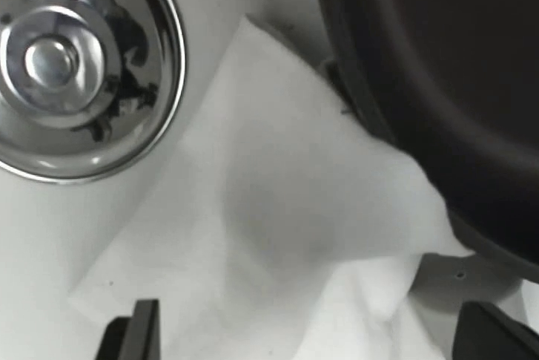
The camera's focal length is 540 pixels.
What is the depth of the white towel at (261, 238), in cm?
24.0
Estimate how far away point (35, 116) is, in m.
0.201
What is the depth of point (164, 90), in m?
0.207
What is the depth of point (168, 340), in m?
0.243
